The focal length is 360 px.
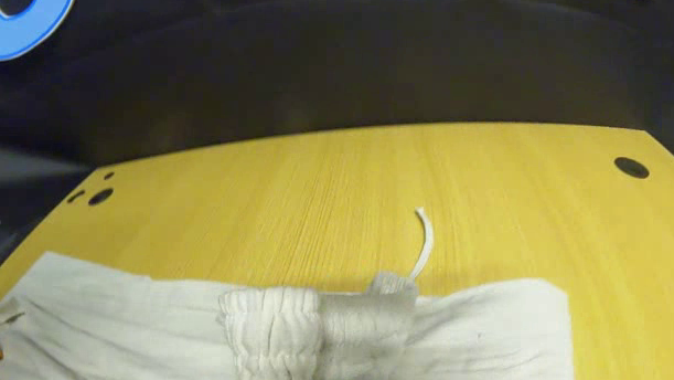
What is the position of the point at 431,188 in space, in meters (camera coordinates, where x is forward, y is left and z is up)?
(0.383, -0.106, 0.004)

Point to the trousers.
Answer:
(97, 355)

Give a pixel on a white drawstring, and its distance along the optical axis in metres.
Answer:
[426,245], 0.300 metres

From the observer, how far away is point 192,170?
54.6cm

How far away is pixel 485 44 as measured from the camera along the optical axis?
0.448 m

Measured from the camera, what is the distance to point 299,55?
0.473 m

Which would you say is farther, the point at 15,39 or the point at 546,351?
the point at 15,39

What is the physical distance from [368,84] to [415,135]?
0.355 ft

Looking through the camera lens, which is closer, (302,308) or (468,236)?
(302,308)

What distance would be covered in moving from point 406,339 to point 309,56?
432mm

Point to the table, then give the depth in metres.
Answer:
(505, 200), 0.342 metres

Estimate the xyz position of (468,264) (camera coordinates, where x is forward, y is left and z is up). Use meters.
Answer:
(0.273, -0.111, -0.065)

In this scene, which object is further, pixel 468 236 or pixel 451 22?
pixel 451 22

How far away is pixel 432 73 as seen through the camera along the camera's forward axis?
1.608 ft

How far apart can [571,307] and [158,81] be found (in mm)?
612

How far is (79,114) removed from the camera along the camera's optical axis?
20.58 inches

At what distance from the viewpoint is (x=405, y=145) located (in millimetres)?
488

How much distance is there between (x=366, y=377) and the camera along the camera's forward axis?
167mm

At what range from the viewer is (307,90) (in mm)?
520

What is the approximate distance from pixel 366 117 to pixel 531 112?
0.283m
